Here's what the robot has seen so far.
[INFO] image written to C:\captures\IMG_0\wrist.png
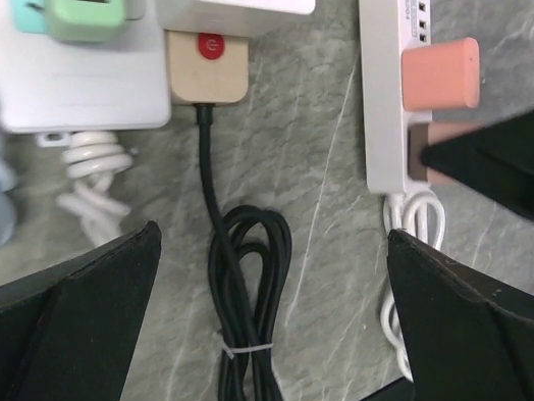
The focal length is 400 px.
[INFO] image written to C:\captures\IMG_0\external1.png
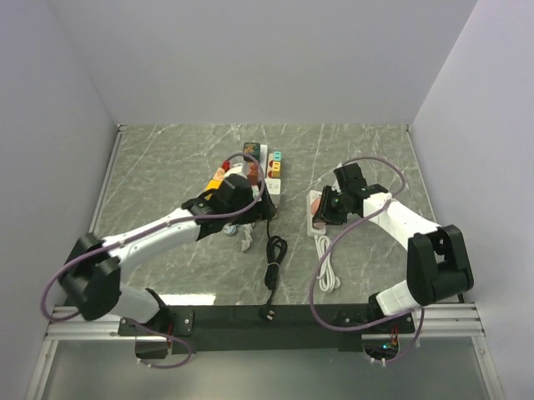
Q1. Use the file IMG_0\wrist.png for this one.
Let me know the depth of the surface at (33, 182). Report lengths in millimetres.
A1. 219 mm

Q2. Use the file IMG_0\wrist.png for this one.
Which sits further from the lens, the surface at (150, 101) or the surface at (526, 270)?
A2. the surface at (526, 270)

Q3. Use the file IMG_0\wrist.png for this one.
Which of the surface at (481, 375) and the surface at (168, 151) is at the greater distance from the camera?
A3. the surface at (168, 151)

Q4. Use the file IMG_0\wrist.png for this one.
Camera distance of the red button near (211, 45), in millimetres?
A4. 218 mm

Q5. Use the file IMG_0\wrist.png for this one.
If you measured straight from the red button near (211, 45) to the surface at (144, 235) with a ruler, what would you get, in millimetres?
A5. 126 mm

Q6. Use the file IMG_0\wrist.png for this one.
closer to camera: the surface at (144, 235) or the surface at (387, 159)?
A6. the surface at (144, 235)

